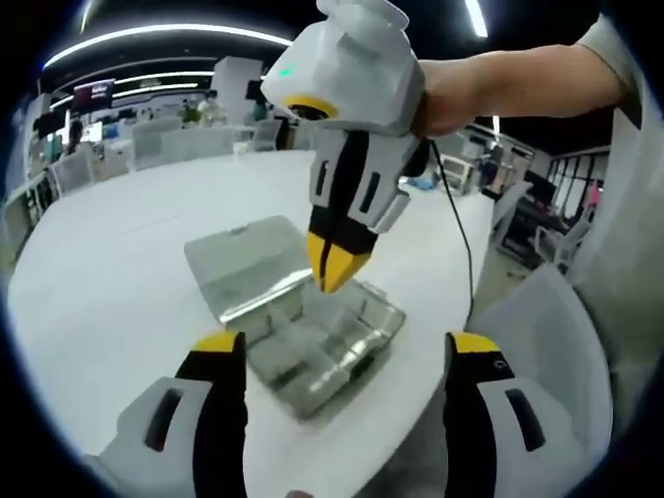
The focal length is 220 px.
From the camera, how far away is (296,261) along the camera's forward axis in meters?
0.295

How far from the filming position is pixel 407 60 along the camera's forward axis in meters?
0.076

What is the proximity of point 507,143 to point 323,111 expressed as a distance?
5412mm

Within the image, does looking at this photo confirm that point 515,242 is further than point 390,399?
Yes

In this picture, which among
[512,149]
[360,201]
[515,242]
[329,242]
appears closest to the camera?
[360,201]

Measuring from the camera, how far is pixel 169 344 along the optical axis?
17.5cm

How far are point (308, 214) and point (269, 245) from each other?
0.245 metres

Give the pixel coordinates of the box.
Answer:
(327, 354)

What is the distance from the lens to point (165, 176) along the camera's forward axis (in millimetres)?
624

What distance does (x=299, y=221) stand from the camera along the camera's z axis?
1.597 ft

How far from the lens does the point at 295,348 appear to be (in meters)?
0.224

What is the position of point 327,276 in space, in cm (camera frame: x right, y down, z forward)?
(-1.0, 2.6, 16.3)

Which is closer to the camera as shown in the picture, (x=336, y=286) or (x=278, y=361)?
(x=336, y=286)

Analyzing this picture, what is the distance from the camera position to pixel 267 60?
10.940 ft

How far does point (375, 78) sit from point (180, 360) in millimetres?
292

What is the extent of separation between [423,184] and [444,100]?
99.3 cm

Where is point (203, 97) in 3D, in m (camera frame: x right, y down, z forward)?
(-2.809, -2.958, 3.117)

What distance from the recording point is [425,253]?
1.538ft
